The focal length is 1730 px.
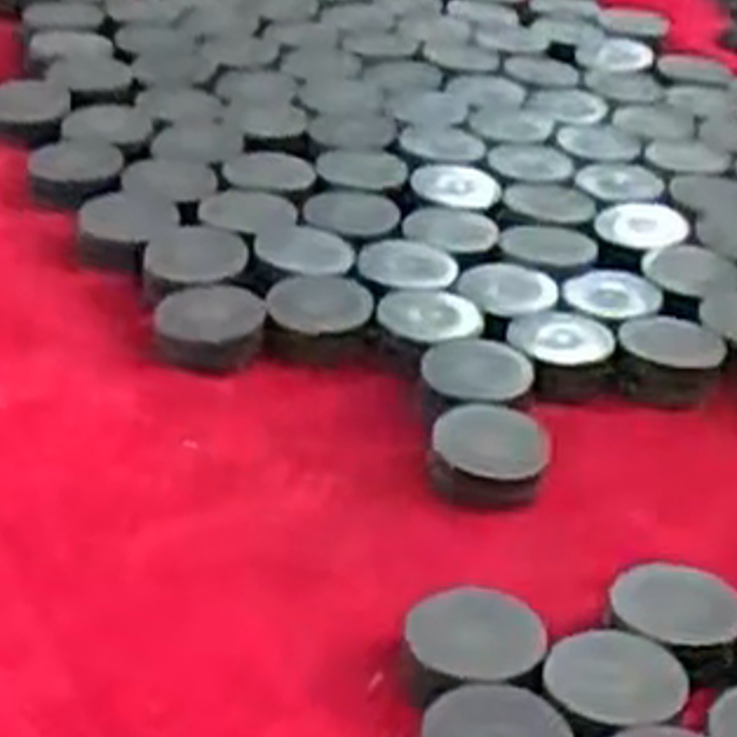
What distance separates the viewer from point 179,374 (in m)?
0.524

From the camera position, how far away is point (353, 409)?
0.511m

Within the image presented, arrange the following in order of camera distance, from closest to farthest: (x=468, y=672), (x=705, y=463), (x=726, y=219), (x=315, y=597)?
(x=468, y=672) → (x=315, y=597) → (x=705, y=463) → (x=726, y=219)

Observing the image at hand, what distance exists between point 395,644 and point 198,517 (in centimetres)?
8.3

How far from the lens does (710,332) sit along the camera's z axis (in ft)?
1.800

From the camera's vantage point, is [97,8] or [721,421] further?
[97,8]

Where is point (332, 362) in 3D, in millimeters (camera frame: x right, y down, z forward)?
(-11, -2, 534)

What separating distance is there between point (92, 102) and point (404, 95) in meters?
0.128

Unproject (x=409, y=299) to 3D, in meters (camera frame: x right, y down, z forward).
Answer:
(0.013, -0.022, 0.549)

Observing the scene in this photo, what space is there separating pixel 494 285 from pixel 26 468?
0.169 meters

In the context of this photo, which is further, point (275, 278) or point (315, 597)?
point (275, 278)

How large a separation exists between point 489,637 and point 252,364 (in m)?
0.153

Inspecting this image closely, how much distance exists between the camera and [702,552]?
1.476 feet

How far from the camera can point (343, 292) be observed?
1.830 feet

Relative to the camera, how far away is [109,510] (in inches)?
19.01

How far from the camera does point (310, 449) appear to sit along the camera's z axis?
497mm

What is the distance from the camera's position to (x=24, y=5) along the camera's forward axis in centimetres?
77.1

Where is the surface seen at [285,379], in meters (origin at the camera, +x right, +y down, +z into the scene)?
(-0.025, 0.003, 0.524)

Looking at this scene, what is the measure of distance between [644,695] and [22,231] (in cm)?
29.9

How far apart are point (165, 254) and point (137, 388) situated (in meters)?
0.065

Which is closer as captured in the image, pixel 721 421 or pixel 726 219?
pixel 721 421

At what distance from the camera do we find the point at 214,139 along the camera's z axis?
0.657m

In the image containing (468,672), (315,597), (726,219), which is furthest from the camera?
(726,219)
